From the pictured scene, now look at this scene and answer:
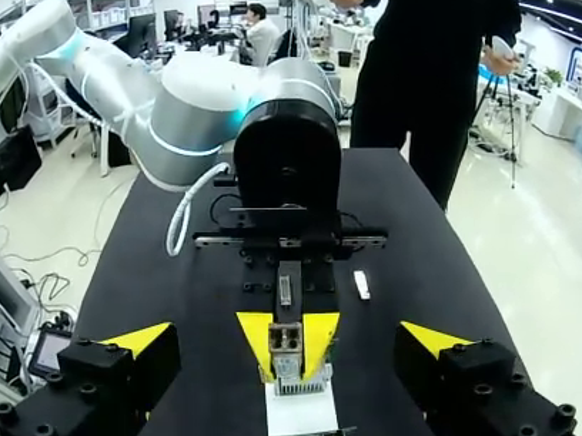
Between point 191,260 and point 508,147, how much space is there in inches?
129.73

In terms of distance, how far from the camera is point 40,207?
1887 mm

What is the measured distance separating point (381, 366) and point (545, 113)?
15.538 feet

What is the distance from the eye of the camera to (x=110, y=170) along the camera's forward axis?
2.226 meters

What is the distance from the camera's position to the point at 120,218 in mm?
570

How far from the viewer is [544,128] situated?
307.8cm

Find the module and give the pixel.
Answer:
(286, 345)

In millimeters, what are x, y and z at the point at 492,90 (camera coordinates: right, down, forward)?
(1556, -1004, 1805)

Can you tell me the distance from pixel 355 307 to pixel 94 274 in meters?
0.452

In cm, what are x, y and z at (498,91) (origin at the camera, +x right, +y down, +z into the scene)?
(169.4, -105.2, 188.9)

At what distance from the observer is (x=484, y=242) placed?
5.146ft

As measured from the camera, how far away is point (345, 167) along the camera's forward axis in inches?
26.97

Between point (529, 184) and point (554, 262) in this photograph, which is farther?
point (529, 184)

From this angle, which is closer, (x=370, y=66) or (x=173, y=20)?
(x=370, y=66)

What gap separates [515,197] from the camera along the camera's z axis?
1.923 meters

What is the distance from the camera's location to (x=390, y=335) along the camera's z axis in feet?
1.224

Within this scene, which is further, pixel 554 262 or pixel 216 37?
pixel 216 37

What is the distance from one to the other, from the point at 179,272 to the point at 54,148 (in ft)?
11.694
